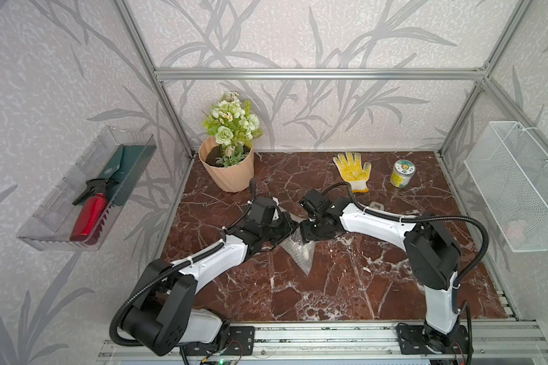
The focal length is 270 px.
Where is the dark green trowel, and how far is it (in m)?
(124, 167), 0.736 m
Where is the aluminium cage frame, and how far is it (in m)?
(162, 76), 0.949 m
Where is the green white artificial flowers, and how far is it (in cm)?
(231, 120), 91.7 cm
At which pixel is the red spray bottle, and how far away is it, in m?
(85, 228), 0.573 m
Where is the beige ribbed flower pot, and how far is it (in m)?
(236, 179), 0.983 m
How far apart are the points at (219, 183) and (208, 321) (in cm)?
52.0
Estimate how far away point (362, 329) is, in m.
0.783
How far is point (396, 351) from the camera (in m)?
0.745
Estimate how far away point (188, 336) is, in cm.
53.7
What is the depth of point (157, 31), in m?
0.861
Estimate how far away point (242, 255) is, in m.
0.612
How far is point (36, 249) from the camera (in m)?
0.563
